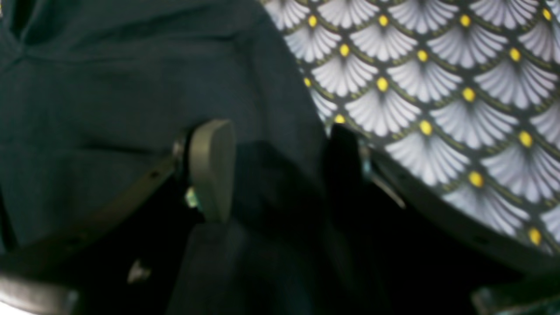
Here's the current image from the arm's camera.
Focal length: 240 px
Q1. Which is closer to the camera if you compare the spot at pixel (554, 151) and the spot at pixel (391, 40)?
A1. the spot at pixel (554, 151)

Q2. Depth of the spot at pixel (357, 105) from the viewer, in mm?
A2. 126 mm

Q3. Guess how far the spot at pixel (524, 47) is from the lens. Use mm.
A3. 115 mm

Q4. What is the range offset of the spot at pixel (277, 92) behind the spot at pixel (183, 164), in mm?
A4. 38 mm

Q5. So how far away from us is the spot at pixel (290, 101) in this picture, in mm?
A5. 117 mm

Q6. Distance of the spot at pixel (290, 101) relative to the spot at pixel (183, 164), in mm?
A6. 60 mm

